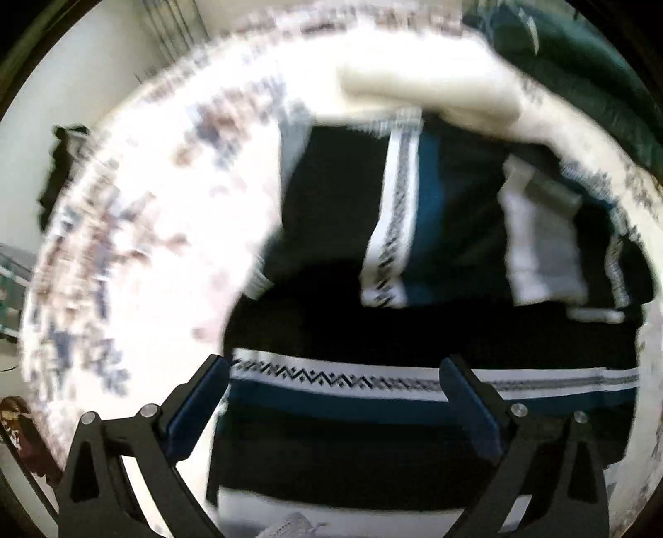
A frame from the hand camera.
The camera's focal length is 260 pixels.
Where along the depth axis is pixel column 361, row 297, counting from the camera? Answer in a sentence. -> Its depth is about 179 mm.
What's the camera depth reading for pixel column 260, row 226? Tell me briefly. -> Maybe 207 mm.
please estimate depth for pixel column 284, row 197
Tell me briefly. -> Close to 208 mm.
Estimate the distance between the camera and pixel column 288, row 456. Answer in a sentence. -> It's 143 mm away.
